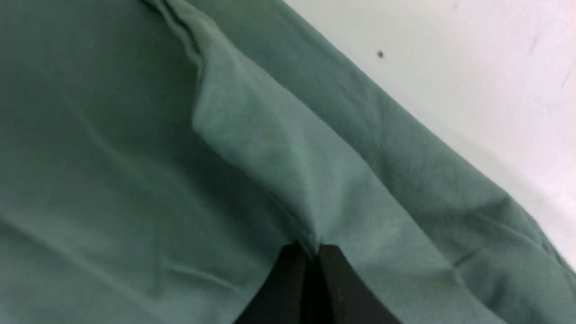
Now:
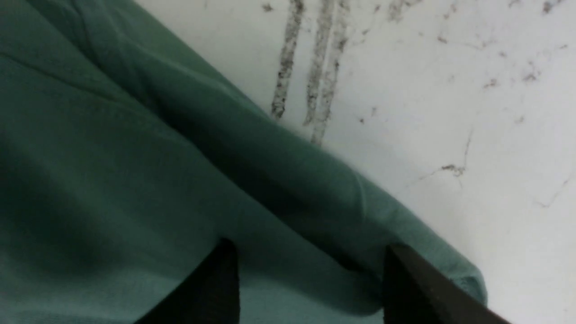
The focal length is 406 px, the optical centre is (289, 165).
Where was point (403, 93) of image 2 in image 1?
out of view
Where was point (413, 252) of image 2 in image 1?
on the gripper
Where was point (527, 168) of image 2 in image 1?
out of view
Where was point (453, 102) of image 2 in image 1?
out of view
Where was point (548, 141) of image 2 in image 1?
out of view
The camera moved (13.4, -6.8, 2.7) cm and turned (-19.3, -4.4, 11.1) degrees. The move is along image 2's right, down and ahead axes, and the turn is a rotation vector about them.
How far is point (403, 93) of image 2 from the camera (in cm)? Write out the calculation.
Same point in image 1: out of view, so can't triangulate
Estimated depth ≈ 11.9 cm
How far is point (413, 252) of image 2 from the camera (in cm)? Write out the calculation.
Same point in image 1: it moves with the camera, so can't triangulate
Estimated depth ≈ 11.4 cm
